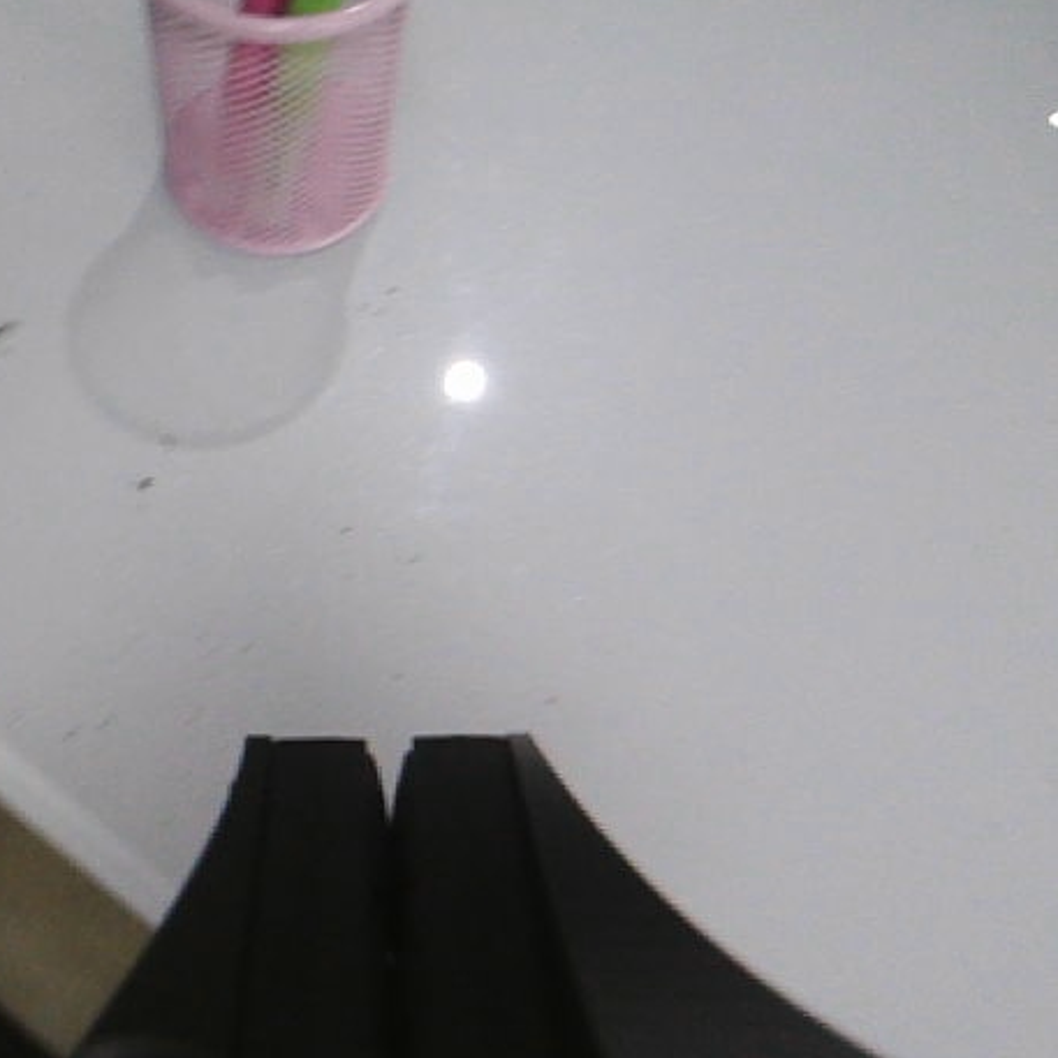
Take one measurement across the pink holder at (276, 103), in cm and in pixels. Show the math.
Actual size ≈ 7.2 cm
Opposite edges: (163, 121), (390, 121)
Size in the image = 390 - 163 = 227 px
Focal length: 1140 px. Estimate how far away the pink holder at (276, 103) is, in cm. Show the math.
Distance from the camera = focal length · actual size / size in the image = 1140 · 7.2 / 227 = 36.2 cm
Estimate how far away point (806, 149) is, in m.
0.437
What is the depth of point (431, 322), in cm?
39.2
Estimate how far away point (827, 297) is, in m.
0.408
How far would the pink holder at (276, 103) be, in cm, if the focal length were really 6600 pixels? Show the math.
Distance from the camera = focal length · actual size / size in the image = 6600 · 7.2 / 227 = 209.3 cm
